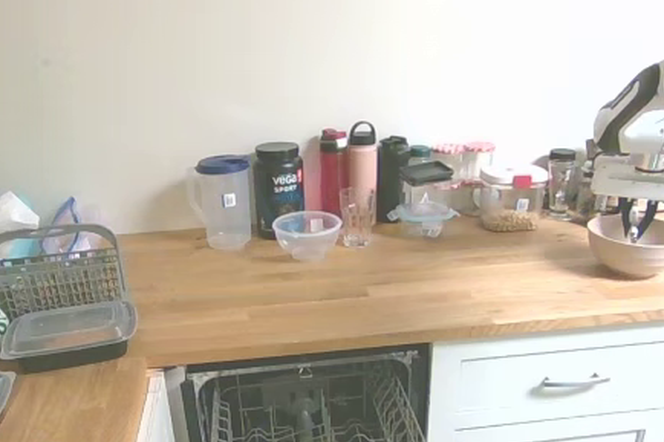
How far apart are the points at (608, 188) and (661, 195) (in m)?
0.097
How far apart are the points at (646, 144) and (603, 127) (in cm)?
8.0
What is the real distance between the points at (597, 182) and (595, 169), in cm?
3.0
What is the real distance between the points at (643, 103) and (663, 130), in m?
0.146
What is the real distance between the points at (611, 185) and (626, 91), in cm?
30.4
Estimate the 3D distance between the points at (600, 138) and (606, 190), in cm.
20.1
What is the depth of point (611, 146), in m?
1.111
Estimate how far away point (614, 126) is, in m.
1.064
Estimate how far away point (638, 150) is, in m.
1.108
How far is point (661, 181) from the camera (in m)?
1.221
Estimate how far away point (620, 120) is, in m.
1.039
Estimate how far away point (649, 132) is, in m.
1.080
